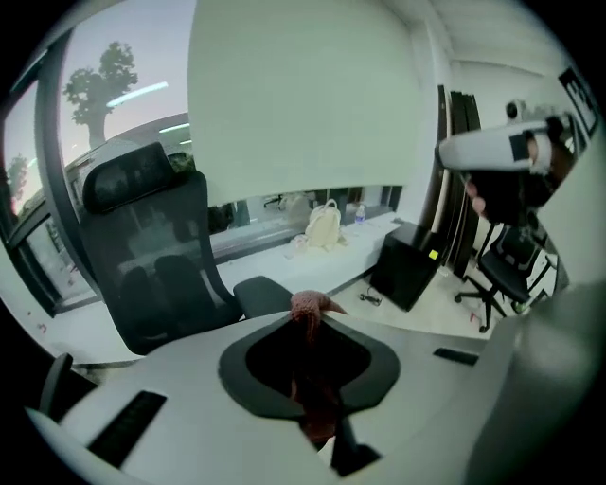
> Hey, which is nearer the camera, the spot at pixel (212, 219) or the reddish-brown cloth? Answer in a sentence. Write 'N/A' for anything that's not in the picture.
The reddish-brown cloth sits closer.
